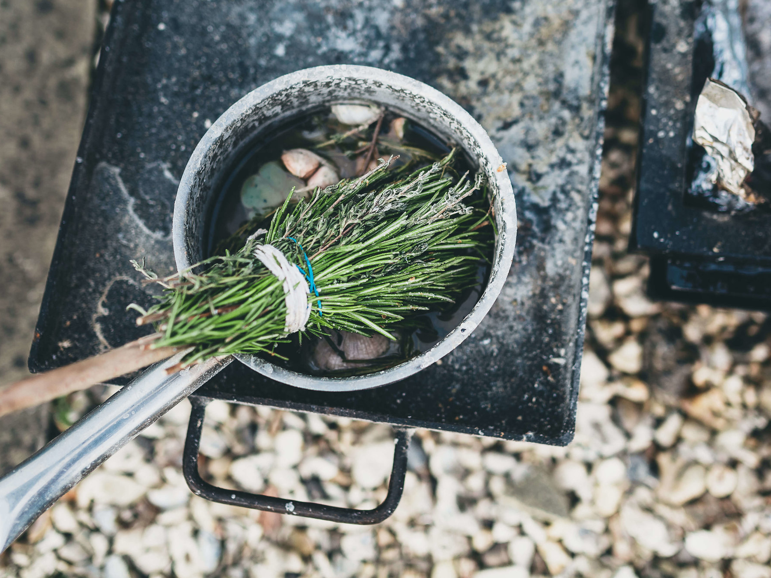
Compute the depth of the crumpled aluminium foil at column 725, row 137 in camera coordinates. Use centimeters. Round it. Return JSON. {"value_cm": 45}
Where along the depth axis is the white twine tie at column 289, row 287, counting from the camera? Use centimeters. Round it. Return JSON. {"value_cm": 34}
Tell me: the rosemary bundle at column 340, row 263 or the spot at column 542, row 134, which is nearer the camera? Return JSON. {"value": "rosemary bundle at column 340, row 263"}
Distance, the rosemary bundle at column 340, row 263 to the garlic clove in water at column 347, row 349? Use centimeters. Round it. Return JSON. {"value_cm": 7}
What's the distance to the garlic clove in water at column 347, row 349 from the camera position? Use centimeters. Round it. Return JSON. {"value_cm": 42}
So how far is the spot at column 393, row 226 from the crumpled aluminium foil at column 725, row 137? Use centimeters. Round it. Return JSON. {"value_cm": 21}
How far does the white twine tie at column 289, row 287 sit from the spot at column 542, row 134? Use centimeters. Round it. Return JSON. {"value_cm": 22}
